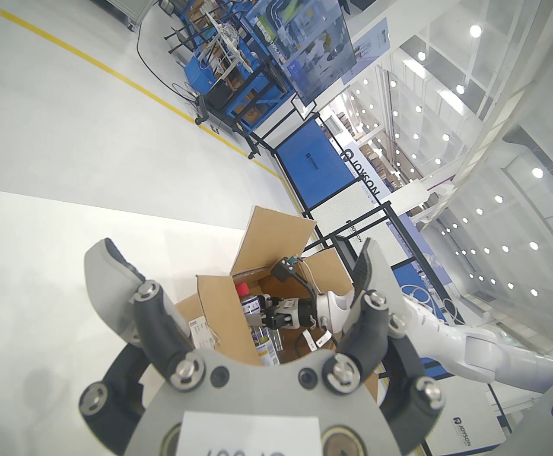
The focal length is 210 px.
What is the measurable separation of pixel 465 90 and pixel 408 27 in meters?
2.300

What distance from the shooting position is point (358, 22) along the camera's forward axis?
8.483ft

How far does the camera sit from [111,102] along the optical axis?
1.485m

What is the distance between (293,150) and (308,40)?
1.710 metres

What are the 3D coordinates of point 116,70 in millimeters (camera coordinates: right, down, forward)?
(-1301, -1427, 1700)

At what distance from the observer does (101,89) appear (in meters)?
1.460

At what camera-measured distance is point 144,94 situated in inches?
72.55

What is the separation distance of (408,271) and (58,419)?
3320mm

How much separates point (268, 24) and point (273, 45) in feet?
0.629

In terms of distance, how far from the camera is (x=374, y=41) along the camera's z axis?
272.8cm

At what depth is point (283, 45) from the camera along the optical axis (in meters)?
2.202

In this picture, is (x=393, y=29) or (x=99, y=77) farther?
(x=393, y=29)

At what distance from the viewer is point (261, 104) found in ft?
10.135

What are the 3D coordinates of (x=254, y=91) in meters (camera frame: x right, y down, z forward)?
(-0.143, -1.995, 2.876)

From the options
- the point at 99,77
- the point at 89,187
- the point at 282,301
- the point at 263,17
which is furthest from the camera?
the point at 263,17

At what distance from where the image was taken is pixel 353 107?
5.426m

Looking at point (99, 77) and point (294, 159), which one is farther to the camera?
point (294, 159)

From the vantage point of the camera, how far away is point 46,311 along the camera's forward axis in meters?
0.252

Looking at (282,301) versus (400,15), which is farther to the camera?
(400,15)

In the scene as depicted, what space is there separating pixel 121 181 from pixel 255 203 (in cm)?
144.8

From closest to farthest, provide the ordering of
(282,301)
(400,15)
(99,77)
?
(282,301)
(99,77)
(400,15)

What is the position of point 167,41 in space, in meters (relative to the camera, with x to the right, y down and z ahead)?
(-1.438, -2.830, 2.874)

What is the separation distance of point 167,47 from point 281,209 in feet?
9.255
